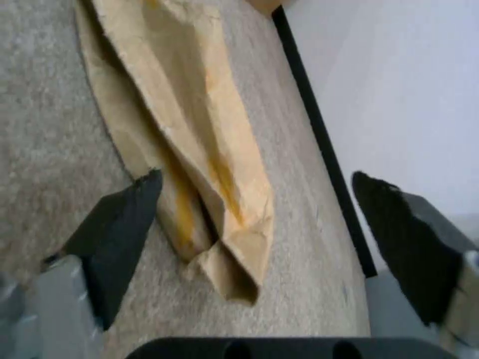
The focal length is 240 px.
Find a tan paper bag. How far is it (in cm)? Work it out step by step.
Position in the image: (168, 98)
Edges: (124, 163), (250, 126)
Span in pixels = sqrt((250 - 124)^2 + (163 - 126)^2) = 131 px
Real span ≈ 9.5 cm
Distance from the camera = focal length * real span / span in pixels = 240 * 9.5 / 131 = 17.4 cm
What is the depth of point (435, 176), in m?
0.82
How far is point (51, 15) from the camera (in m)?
0.15
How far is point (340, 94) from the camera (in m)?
0.86
